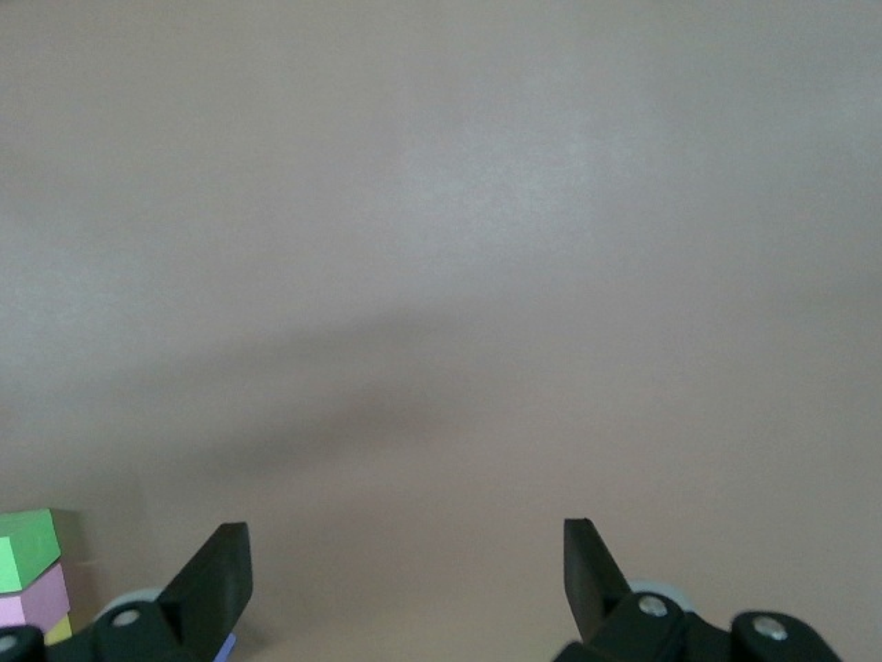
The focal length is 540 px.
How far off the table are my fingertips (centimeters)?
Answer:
~43 centimetres.
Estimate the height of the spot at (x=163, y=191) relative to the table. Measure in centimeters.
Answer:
~0 centimetres.
